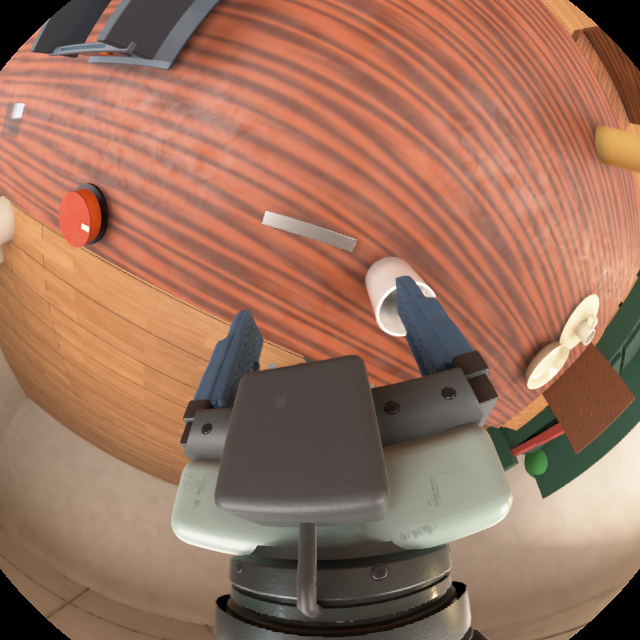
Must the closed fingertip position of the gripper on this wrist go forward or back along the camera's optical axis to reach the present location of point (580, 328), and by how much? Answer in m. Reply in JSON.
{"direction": "forward", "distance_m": 0.281}

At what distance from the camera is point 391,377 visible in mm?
525

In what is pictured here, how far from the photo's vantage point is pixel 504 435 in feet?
5.673

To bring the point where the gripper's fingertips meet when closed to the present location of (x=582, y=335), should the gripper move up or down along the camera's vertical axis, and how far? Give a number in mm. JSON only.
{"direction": "down", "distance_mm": 53}

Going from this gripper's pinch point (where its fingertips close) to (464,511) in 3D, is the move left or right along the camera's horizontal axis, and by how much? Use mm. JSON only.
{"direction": "right", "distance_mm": 28}

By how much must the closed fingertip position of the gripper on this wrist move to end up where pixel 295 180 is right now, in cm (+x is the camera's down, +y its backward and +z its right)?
(-18.4, -13.7, -3.7)

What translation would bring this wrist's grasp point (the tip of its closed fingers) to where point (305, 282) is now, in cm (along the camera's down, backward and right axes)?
(-5.4, -22.9, -2.6)

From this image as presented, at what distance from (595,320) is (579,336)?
0.252 feet

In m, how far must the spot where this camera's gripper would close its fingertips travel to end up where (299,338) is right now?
0.301

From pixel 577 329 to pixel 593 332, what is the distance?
0.218 ft

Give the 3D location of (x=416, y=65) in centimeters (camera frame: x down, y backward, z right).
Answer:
(-35.2, -18.5, 13.3)

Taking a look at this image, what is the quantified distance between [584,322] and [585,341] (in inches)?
2.47

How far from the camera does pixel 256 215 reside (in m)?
0.322

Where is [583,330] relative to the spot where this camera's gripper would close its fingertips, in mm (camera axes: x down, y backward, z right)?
(38, -269, 794)

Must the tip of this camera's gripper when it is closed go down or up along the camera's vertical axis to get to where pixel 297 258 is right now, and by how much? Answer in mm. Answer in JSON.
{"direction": "up", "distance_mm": 88}

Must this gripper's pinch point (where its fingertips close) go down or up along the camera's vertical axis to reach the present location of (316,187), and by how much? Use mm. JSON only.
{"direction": "up", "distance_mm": 176}

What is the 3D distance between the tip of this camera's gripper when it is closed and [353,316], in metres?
0.275

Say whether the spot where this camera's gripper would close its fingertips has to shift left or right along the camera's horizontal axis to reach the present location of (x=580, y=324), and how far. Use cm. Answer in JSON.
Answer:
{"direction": "right", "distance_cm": 79.7}

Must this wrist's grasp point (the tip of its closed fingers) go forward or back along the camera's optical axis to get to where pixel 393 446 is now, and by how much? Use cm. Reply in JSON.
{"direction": "back", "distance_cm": 10.2}

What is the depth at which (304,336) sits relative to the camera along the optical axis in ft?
1.478
